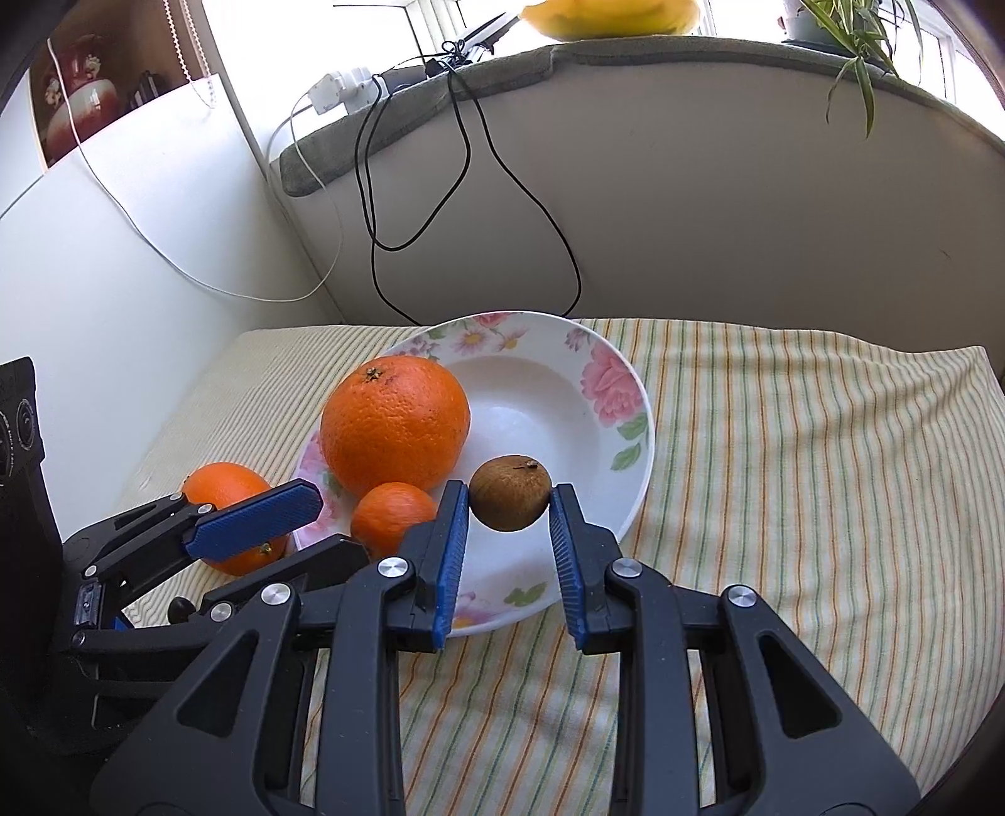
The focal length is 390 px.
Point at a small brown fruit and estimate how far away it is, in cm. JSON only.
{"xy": [510, 488], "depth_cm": 11.4}
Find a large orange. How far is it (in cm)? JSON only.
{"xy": [396, 420], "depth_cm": 15.3}
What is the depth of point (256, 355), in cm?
37.2
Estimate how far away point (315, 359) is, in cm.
31.5
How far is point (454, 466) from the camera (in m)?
0.19
